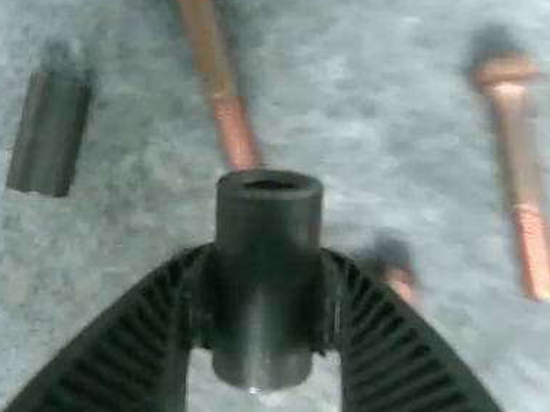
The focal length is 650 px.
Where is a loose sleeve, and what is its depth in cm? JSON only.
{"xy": [50, 132], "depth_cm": 18.8}
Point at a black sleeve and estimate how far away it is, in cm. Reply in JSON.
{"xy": [267, 231], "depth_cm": 11.4}
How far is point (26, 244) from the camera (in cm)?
19.9
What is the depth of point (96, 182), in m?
0.200
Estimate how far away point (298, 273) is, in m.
0.116
